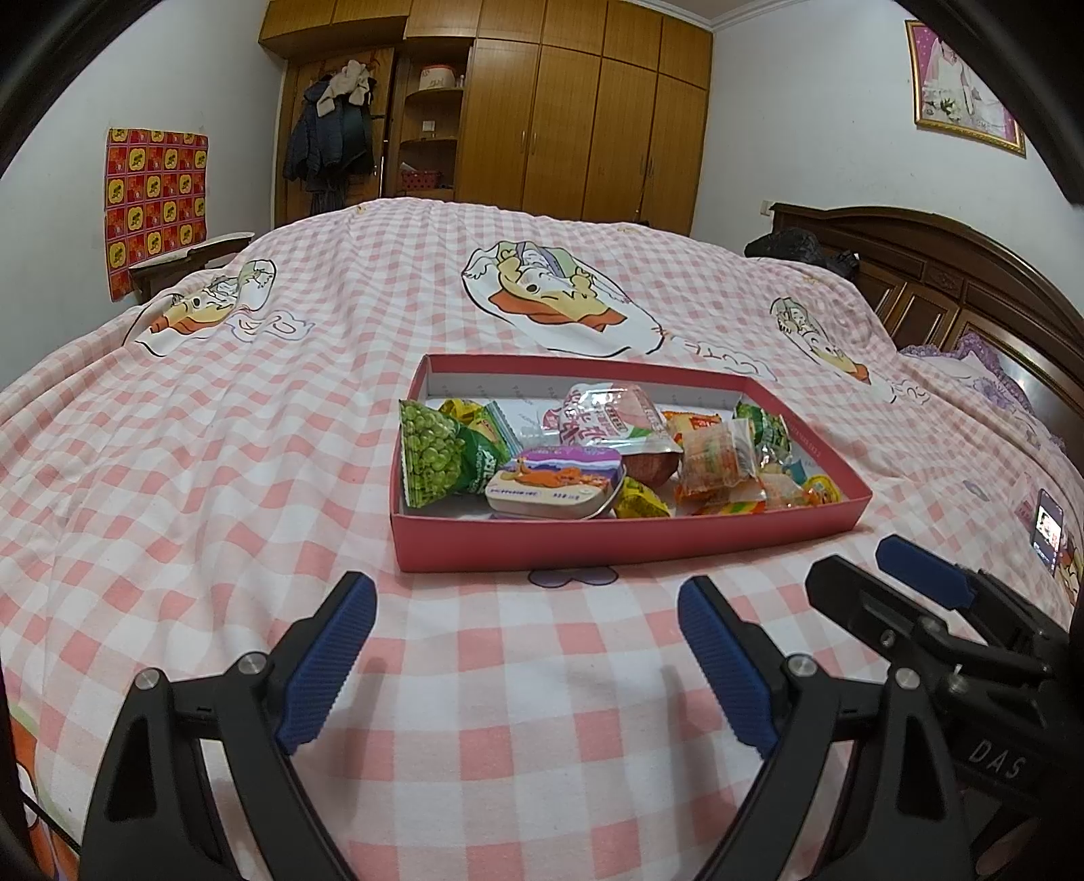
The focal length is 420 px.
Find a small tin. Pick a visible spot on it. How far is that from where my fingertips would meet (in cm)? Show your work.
Where the fingertips would meet: at (522, 570), depth ≈ 13.1 cm
Small tin: at (547, 481), depth ≈ 18.0 cm
Ahead = object depth − fingertip depth = 18.0 − 13.1 = 4.9 cm
Right of the fingertips ≈ 1.1 cm
Down from the fingertips ≈ -2.6 cm
Distance = √(ahead² + right² + down²) = √(4.9² + 1.1² + (-2.6)²) = 5.7 cm
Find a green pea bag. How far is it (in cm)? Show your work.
Position in the image: (446, 457)
Edges: (402, 454), (499, 450)
Span in the image = √((499 − 402)² + (454 − 450)²) = 97 px
Physical span ≈ 4.8 cm
Distance from the camera = focal length × physical span ÷ span in the image = 420 × 4.8 ÷ 97 = 20.8 cm
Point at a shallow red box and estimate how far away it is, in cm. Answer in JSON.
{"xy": [427, 543], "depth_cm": 15.6}
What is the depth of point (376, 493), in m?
0.202
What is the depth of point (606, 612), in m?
0.147
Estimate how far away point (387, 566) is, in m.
0.162
